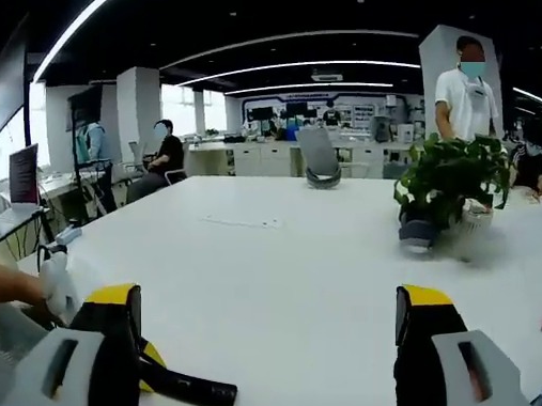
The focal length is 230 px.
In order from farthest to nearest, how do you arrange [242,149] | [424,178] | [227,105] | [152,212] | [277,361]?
[227,105], [242,149], [152,212], [424,178], [277,361]

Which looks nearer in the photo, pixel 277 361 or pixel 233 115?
pixel 277 361

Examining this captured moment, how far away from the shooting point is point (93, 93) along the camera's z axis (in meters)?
1.511

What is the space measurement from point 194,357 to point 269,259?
296 mm

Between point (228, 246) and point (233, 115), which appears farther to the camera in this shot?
point (233, 115)

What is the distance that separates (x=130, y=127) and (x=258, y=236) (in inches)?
175.25

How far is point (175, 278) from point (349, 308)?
356 millimetres

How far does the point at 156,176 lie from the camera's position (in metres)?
2.424

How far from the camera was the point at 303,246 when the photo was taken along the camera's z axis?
562 millimetres

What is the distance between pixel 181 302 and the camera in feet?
1.221

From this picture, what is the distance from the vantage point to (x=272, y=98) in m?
5.495

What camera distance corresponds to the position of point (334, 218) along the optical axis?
709mm

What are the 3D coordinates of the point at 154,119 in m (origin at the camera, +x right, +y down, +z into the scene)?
(-2.447, -1.725, 4.037)

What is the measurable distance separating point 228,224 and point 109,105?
17.327ft

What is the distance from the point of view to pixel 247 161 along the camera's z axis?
3287mm

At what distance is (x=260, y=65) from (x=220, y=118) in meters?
1.770

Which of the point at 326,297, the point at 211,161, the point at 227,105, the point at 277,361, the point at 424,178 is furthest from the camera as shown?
the point at 227,105

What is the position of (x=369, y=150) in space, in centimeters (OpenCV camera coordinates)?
(129.5, -68.0, 270.7)

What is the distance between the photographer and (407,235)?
0.481 m

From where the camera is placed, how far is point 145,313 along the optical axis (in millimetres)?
332

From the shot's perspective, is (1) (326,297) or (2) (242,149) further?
(2) (242,149)

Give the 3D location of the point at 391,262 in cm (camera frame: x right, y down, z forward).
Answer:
(27.4, 13.9, 45.0)

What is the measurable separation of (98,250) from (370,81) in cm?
605.1
